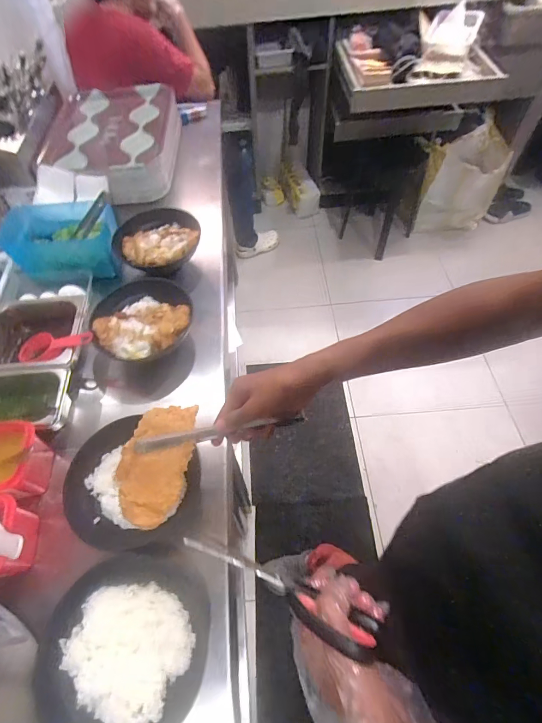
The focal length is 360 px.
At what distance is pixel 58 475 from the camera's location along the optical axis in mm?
588

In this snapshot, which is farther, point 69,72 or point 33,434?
point 69,72

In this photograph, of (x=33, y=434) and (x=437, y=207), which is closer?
(x=33, y=434)

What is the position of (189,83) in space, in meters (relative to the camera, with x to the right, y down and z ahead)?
(-0.256, -0.859, 1.164)

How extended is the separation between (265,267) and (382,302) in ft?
2.000

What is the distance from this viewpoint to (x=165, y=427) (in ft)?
1.451

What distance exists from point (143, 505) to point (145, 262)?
1.644 feet

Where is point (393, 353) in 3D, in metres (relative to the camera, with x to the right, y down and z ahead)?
(0.137, -0.007, 0.411)

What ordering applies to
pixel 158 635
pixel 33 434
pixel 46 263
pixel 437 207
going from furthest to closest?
1. pixel 437 207
2. pixel 46 263
3. pixel 33 434
4. pixel 158 635

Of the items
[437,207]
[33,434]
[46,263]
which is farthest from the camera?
[437,207]

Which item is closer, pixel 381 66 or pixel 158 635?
pixel 158 635

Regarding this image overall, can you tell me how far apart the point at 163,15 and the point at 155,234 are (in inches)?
38.92

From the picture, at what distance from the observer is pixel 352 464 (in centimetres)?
134.8

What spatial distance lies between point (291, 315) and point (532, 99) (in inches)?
56.11

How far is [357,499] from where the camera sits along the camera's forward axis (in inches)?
50.41

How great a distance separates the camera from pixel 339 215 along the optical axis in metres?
2.086

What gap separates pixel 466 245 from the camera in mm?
2025

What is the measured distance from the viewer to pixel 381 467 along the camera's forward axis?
137.7cm

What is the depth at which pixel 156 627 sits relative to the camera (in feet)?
1.346

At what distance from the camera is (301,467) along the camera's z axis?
132.4 centimetres

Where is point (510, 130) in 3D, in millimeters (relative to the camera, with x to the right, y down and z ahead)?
(1116, -1071, 1787)

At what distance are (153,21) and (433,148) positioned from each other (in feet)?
4.154

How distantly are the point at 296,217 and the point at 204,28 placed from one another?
34.66 inches
